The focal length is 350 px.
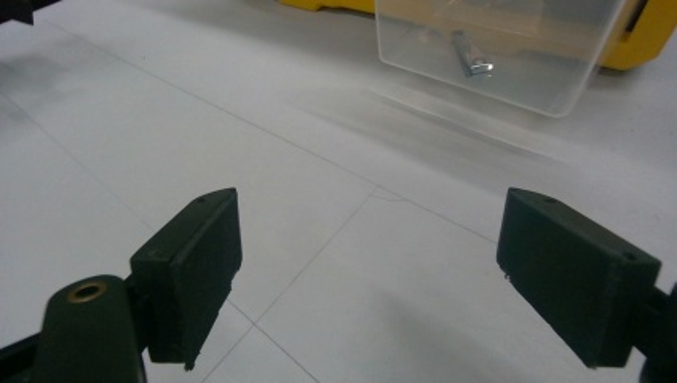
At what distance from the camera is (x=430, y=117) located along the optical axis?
220 mm

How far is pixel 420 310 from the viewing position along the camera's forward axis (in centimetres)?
14.5

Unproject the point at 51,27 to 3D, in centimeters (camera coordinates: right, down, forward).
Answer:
(-33.2, -19.0, 40.1)

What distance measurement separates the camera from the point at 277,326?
149 millimetres

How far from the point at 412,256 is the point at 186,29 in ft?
1.105

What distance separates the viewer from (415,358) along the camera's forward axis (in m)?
0.134

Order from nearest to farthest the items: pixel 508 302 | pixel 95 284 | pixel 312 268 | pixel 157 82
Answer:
1. pixel 95 284
2. pixel 508 302
3. pixel 312 268
4. pixel 157 82

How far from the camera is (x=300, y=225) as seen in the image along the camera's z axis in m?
0.180

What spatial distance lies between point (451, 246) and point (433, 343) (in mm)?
46

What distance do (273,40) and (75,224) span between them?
0.215m

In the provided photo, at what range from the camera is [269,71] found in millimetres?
282

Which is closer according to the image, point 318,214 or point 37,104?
point 318,214

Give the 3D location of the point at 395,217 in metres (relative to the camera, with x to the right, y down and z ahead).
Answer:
(0.029, 0.014, 0.176)

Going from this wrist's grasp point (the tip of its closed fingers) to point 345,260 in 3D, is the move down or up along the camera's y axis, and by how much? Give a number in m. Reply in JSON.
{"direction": "down", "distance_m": 0.026}

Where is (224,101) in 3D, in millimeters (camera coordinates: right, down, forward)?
(-86, -68, 263)

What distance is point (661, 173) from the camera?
0.172m

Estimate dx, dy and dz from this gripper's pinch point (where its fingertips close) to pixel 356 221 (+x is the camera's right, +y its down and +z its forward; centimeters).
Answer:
(0.1, 0.9, 6.5)

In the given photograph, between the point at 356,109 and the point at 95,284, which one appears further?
the point at 356,109

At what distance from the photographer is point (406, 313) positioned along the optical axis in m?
0.145

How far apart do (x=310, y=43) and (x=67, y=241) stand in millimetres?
229

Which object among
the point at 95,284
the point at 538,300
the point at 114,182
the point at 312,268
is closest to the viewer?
the point at 95,284

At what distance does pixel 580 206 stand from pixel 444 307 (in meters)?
0.087

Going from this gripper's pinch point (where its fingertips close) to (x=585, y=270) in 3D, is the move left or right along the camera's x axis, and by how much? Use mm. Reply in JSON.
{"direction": "right", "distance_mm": 41}

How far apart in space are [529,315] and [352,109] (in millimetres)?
158

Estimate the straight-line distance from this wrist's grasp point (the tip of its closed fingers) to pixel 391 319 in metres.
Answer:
0.059

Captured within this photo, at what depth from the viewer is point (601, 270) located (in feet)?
0.218

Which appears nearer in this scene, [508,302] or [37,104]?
[508,302]
